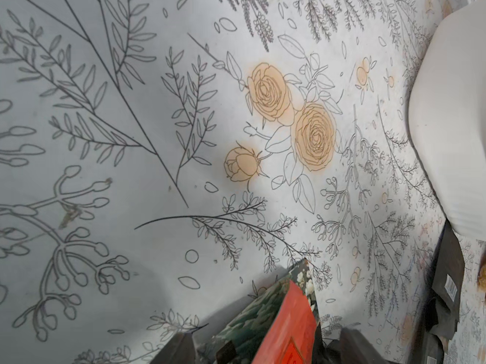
the red tea bag at (284, 360) forward distance from tips along the tool axis: 15 millimeters
L/R offset from the fingertips to the red tea bag at (284, 360): right 11 millimeters
